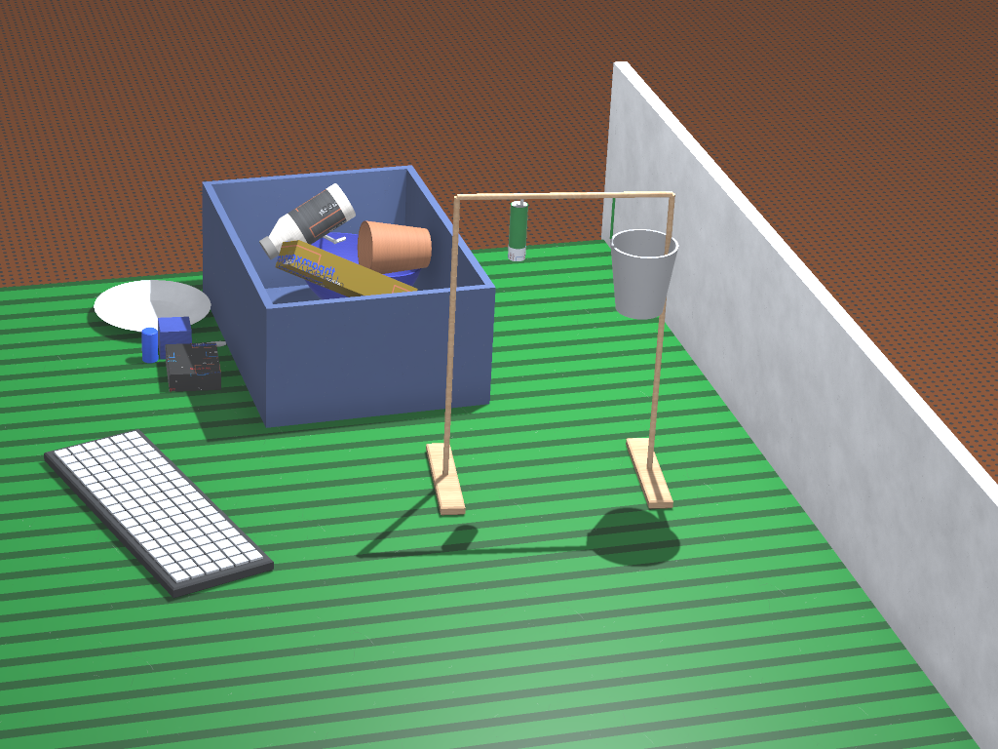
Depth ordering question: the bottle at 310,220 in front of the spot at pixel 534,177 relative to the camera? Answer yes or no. yes
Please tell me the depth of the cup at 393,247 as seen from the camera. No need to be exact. The image puts the cup at 393,247 at a depth of 3.6 meters.
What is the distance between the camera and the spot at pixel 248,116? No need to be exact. The distance from the camera to the spot at pixel 248,116 comes out to 5.9 meters.
